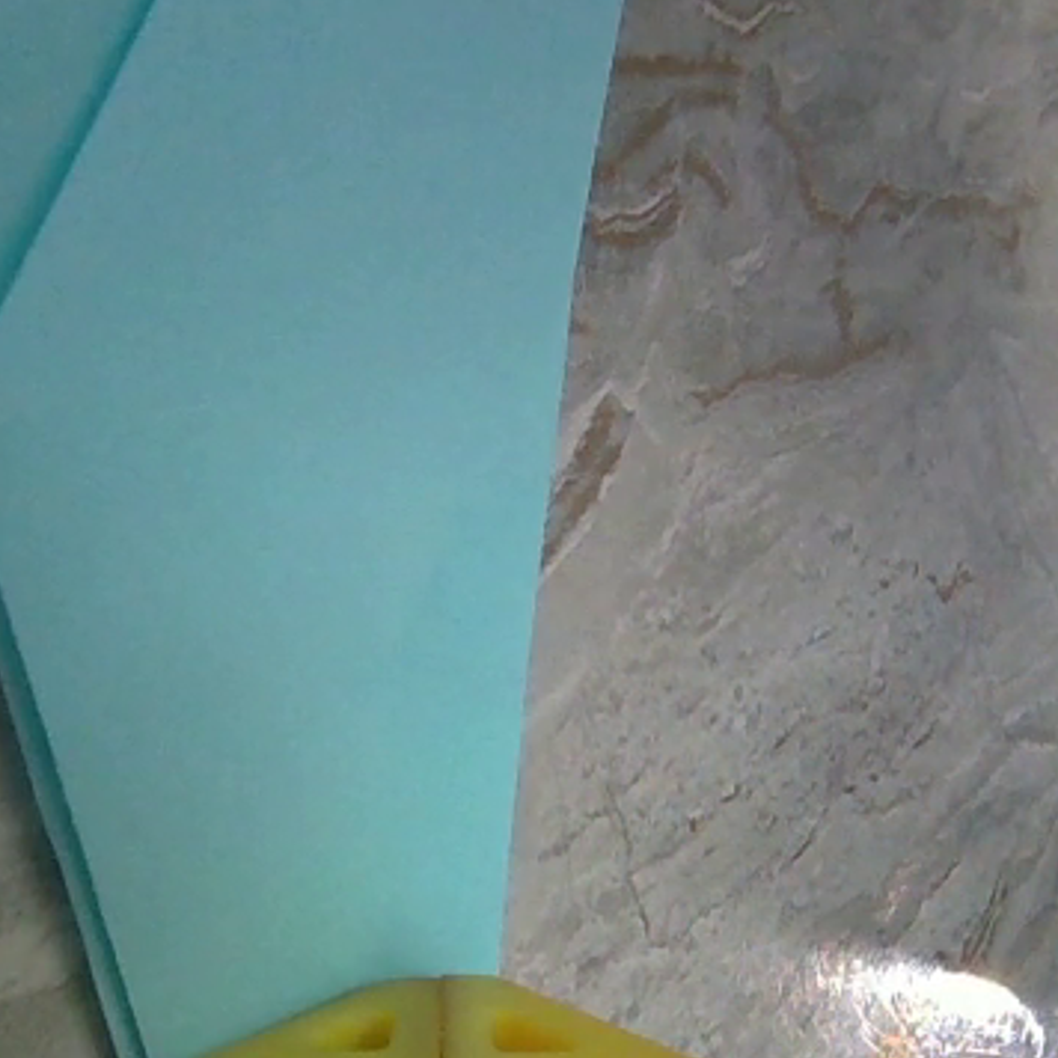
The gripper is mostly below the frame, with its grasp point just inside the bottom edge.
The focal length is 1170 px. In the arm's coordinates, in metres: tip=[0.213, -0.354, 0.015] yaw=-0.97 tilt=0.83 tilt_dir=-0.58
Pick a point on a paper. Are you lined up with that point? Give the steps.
Paper: at (316, 488)
Where the gripper would land if lowered vertically: (402, 1031)
Error right in the picture ≈ -0.011 m
Error up in the picture ≈ 0.045 m
Picture right, in the arm's axes = (cos(yaw), sin(yaw)) = (cos(-0.97), sin(-0.97)) = (0.565, -0.825)
Picture up, in the arm's axes = (-sin(yaw), cos(yaw)) = (0.825, 0.565)
Move = error right × picture right + error up × picture up = -0.011 × (0.565, -0.825) + 0.045 × (0.825, 0.565) = (0.031, 0.034) m
Target = tip + move = (0.213, -0.354) + (0.031, 0.034) = (0.244, -0.320) m
Length of the move = √(0.031² + 0.034²) = 0.046 m
Lined up (within 0.02 m)? 0.046 ≥ 0.02, so no
